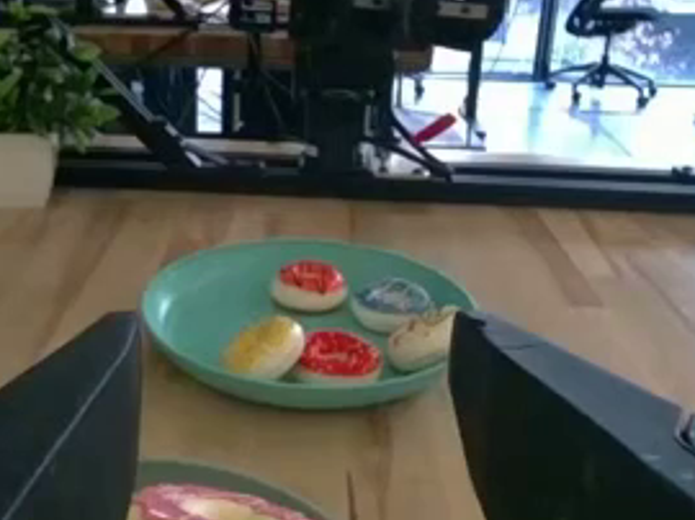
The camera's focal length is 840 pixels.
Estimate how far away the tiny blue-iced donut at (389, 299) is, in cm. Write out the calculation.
Physical size ≈ 4.5 cm
Edge pixels: (359, 318), (422, 287)
Size in the image = √((422 - 359)² + (318 - 287)²) = 70 px
Distance from the camera = focal length × physical size / size in the image = 840 × 4.5 / 70 = 54.0 cm
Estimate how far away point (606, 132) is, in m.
4.082
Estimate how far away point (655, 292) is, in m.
0.577
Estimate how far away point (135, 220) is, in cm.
70.2
